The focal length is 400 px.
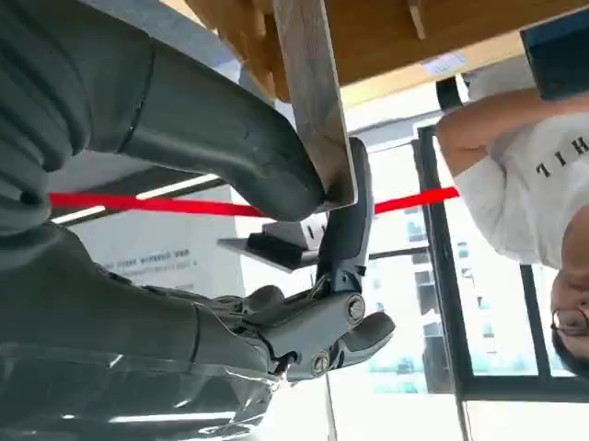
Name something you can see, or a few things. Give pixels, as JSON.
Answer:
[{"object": "flat card", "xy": [312, 102]}]

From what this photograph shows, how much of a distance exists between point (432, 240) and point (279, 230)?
8.666 ft

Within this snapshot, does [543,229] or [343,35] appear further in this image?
[543,229]

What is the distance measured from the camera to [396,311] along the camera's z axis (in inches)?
149.60

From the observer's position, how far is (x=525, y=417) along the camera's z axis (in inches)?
122.21

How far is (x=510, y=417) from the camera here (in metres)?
3.162

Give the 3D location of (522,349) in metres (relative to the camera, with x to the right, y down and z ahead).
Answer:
(1.972, 1.122, 3.274)

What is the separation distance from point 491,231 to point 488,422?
10.273ft

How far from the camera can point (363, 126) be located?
12.012 ft

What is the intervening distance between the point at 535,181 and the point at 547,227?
0.343 feet

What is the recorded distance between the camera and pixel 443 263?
3.630 metres

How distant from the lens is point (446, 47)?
220mm

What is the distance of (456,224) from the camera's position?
3684mm

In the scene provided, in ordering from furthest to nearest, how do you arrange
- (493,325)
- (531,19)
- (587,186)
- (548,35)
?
(493,325) → (587,186) → (548,35) → (531,19)

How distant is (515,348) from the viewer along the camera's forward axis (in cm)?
330.0

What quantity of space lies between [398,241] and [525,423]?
6.184ft

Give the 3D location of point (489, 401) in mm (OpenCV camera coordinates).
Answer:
(1679, 1564, 3280)

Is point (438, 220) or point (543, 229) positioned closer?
point (543, 229)
